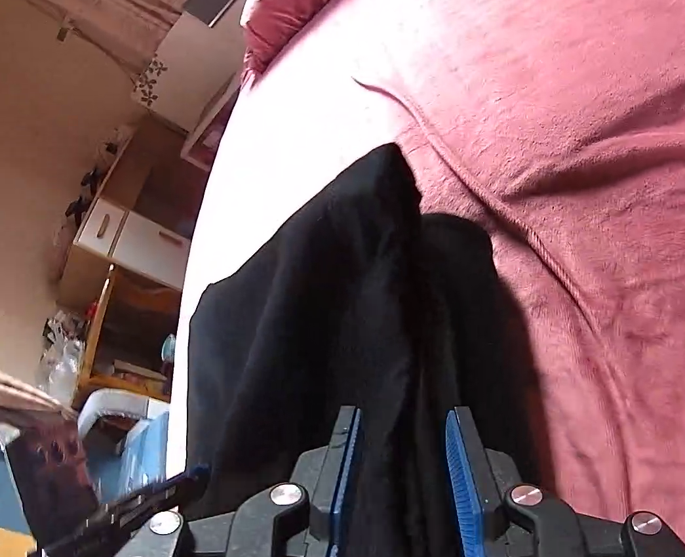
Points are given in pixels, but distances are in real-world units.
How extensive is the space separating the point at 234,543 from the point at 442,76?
1.344 ft

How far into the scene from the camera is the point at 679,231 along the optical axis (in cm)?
15.9

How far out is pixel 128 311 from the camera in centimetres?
173.3

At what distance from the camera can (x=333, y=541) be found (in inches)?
2.64

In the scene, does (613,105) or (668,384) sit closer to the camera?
(668,384)

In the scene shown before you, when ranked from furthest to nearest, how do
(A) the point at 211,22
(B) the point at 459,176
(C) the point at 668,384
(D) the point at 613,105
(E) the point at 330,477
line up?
(A) the point at 211,22 → (B) the point at 459,176 → (D) the point at 613,105 → (C) the point at 668,384 → (E) the point at 330,477

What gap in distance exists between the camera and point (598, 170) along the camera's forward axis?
0.674 ft

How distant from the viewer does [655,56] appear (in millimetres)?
180

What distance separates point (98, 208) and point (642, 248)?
85.07 inches

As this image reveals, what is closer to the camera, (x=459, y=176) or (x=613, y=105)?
(x=613, y=105)

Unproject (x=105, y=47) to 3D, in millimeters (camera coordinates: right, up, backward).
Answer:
(-1399, 1324, -1741)

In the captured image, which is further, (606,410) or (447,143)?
(447,143)

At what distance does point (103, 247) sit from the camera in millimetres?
1669

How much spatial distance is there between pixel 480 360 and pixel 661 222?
0.426 ft

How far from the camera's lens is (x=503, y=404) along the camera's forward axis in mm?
187

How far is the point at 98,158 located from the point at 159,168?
18.85 inches

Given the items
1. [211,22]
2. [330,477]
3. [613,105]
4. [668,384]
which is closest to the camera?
[330,477]

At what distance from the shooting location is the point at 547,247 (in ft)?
0.713

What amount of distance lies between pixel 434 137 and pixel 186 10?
1.953 metres

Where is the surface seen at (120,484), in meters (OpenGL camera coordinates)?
(-0.901, -0.762, -1.257)

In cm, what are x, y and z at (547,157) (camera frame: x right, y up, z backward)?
(13.1, 8.3, -23.3)

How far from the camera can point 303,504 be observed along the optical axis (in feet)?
0.240
